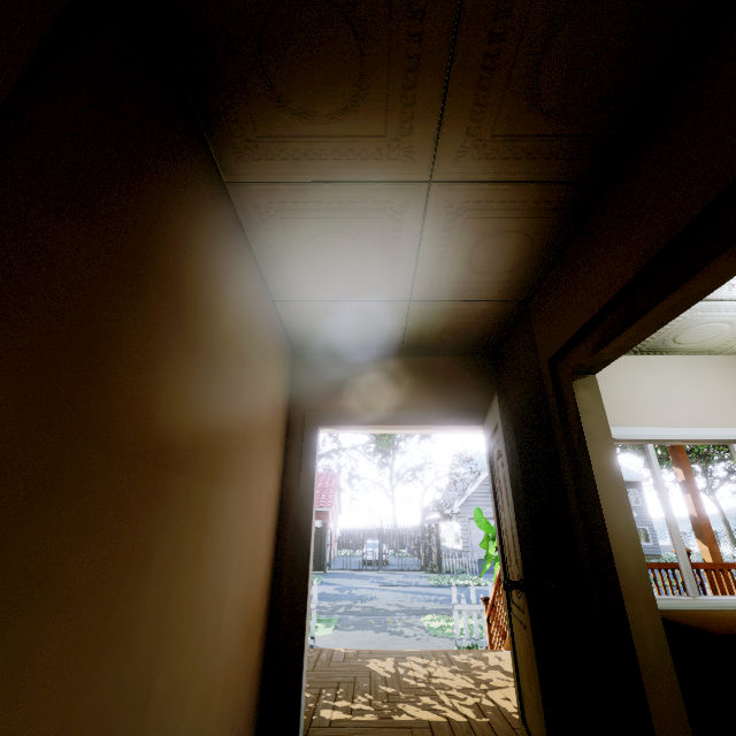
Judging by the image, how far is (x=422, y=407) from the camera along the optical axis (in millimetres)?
3295

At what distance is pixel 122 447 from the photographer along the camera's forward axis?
3.49 feet

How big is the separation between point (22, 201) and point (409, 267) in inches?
74.5

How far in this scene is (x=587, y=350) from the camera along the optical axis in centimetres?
200

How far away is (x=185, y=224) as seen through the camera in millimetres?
1424

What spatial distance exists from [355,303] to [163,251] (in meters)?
1.57

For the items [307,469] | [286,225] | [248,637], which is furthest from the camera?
[307,469]

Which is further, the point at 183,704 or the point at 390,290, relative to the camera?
the point at 390,290

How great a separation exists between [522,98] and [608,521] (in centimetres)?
196

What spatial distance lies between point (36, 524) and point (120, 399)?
1.18 feet

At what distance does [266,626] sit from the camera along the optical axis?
2531 mm

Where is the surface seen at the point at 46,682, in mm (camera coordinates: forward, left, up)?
(815, 712, -697)

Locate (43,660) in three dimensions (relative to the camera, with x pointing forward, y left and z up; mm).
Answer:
(806, 712, -641)

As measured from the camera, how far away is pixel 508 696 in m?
3.11

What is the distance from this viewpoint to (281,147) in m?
1.62

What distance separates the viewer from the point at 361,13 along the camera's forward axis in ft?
3.93

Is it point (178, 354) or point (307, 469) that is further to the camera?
point (307, 469)

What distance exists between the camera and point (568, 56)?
1.31m

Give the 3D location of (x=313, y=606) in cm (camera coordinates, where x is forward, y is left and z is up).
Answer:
(732, 109, -474)

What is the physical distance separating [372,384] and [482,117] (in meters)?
2.26

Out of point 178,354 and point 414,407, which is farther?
point 414,407

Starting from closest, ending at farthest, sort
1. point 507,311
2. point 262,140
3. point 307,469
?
point 262,140 → point 507,311 → point 307,469

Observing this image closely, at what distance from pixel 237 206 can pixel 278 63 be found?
732 mm
